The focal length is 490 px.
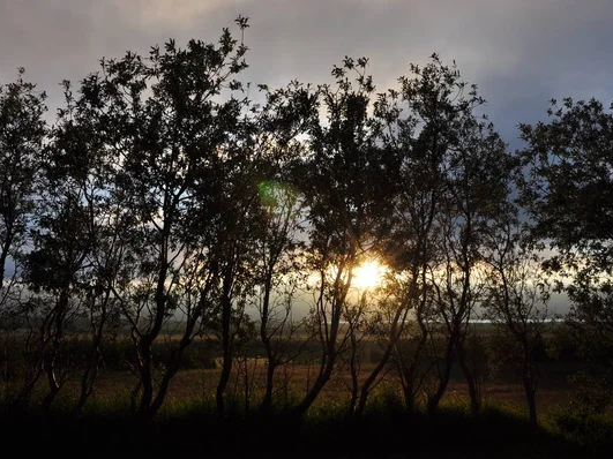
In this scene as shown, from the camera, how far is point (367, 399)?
14929 mm

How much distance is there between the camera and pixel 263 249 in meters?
13.3

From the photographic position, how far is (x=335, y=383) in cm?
1492

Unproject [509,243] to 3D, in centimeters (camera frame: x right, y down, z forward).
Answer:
(731, 52, 1776)

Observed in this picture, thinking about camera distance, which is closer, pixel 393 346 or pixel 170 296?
pixel 170 296

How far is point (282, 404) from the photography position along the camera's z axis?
1329cm

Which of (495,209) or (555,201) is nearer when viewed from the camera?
(555,201)

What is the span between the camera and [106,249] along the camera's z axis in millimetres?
12451

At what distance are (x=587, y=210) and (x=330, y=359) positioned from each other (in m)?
8.00

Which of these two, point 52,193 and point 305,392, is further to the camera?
point 305,392

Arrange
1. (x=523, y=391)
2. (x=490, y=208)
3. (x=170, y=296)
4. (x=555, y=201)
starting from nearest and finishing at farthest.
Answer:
(x=170, y=296)
(x=555, y=201)
(x=490, y=208)
(x=523, y=391)

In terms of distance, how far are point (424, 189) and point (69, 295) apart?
10436mm

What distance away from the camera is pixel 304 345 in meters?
14.2

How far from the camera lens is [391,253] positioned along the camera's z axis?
14.5 metres

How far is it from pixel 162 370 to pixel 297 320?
3.96 meters

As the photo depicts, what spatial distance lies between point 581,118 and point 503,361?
955cm

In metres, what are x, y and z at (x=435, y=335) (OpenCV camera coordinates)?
(4.95, 4.05, 18.91)

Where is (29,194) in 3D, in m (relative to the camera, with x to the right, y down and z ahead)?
(-7.59, -0.97, 13.49)

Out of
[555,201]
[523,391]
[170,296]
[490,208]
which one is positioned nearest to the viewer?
[170,296]

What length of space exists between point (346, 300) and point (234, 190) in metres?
4.62

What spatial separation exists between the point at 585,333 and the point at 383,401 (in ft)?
20.4

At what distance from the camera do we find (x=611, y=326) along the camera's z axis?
14093 millimetres

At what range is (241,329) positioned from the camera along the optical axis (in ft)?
41.5
